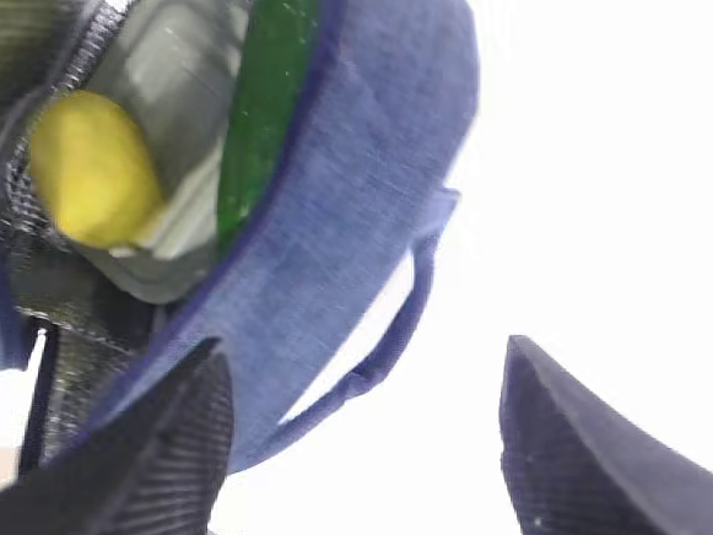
How far back is the surface at 286,527 relative to the surface at 605,292, as seen by the camera? Reply in plain English.
Taking the surface at 605,292 as the reference, the surface at 286,527 is farther away by 3.0 inches.
what is distance between the surface at 535,165 and the surface at 194,385
Reply in plain English.
The distance of the surface at 535,165 from the surface at 194,385 is about 9.8 inches.
Please tell me the depth of the surface at 535,165 as seen from the camera. Reply in plain English.
The depth at the surface at 535,165 is 12.0 inches.
Depth reading at the surface at 610,400? Reply in plain English.
The estimated depth of the surface at 610,400 from the camera is 12.2 inches.
Estimate the distance that separates the surface at 610,400 and the surface at 605,292. Reply in plain English.
Between the surface at 610,400 and the surface at 605,292, the distance is 2.2 inches.
Based on this photo, what's the distance between the surface at 286,527 and the surface at 471,403? Reply in plain English.
distance from the surface at 286,527 to the surface at 471,403 is roughly 5.7 inches
Find the distance between the surface at 194,385 and the camera. Reply in plain English.
The distance between the lens and the surface at 194,385 is 3.9 inches.
please estimate depth for the surface at 471,403
Reply in plain English.
Along the camera's viewing axis, the surface at 471,403 is 13.1 inches out.
